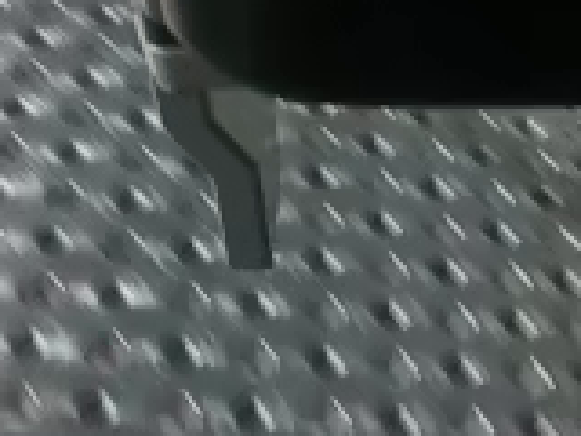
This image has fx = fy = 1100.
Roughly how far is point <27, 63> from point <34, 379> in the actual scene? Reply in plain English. The distance separating point <27, 63> and point <34, 379> is roughly 9.6 cm.
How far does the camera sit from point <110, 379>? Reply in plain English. The scene depth at point <110, 379> is 21.0 cm.
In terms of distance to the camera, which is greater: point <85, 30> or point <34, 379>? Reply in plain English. Depth comparison of point <85, 30> and point <34, 379>: the farther is point <85, 30>.
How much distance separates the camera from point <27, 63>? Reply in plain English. Seen from the camera, point <27, 63> lies at a depth of 27.4 cm.
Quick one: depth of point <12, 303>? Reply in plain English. Point <12, 303> is at a depth of 22.0 cm.
